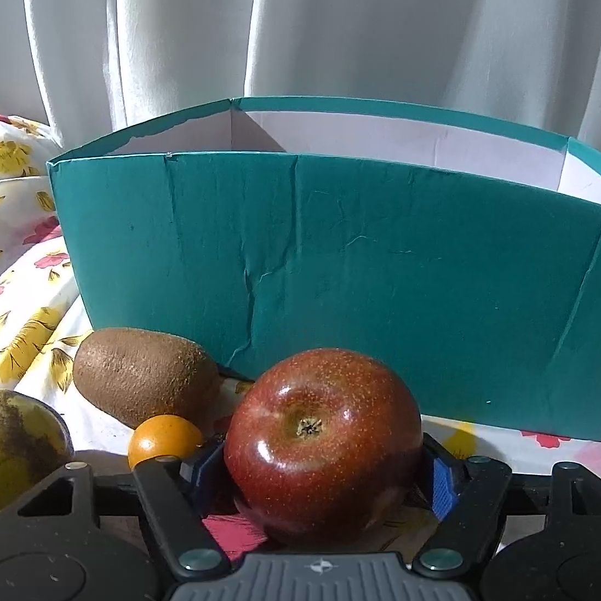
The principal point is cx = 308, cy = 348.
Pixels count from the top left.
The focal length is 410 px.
Give the position of the brown kiwi in the camera frame (x right, y down, z forward), in inches.
(-2.7, 0.5, 6.0)
Give the position of the red apple in the camera frame (x right, y down, z forward), in inches.
(0.0, 1.0, 3.9)
